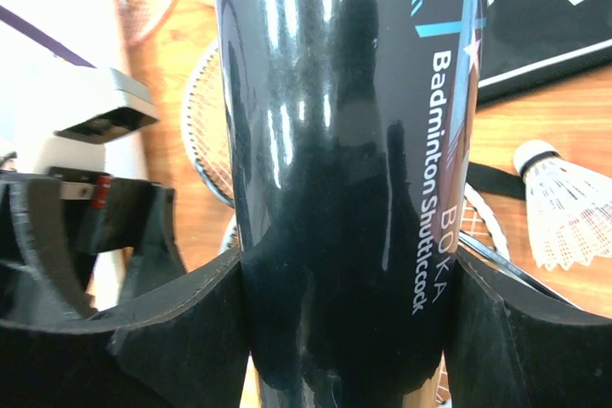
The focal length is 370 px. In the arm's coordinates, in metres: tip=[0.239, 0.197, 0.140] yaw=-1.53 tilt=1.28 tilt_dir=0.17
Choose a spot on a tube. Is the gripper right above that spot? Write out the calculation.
Tube: at (352, 71)
Spot straight below the gripper: (332, 245)
Error right in the image ≈ 0.043 m
Error up in the image ≈ 0.010 m
Image right, in the arm's axes = (cos(yaw), sin(yaw)) = (cos(-1.53), sin(-1.53)) = (0.041, -0.999)
Image up, in the arm's axes = (-sin(yaw), cos(yaw)) = (0.999, 0.041)
Move = error right × image right + error up × image up = 0.043 × (0.041, -0.999) + 0.010 × (0.999, 0.041) = (0.012, -0.043) m
Target = tip + move = (0.239, 0.197) + (0.012, -0.043) = (0.251, 0.154) m
Distance to move = √(0.012² + (-0.043)²) = 0.045 m
Lined up (within 0.02 m)? 0.045 ≥ 0.02, so no
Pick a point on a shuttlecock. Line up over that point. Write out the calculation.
Shuttlecock: at (607, 217)
Spot straight below the gripper: (332, 245)
Error right in the image ≈ 0.120 m
Error up in the image ≈ 0.030 m
Image right, in the arm's axes = (cos(yaw), sin(yaw)) = (cos(-1.53), sin(-1.53)) = (0.041, -0.999)
Image up, in the arm's axes = (-sin(yaw), cos(yaw)) = (0.999, 0.041)
Move = error right × image right + error up × image up = 0.120 × (0.041, -0.999) + 0.030 × (0.999, 0.041) = (0.035, -0.119) m
Target = tip + move = (0.239, 0.197) + (0.035, -0.119) = (0.274, 0.078) m
Distance to move = √(0.035² + (-0.119)²) = 0.124 m
Lined up before the move (within 0.02 m)? 0.124 ≥ 0.02, so no
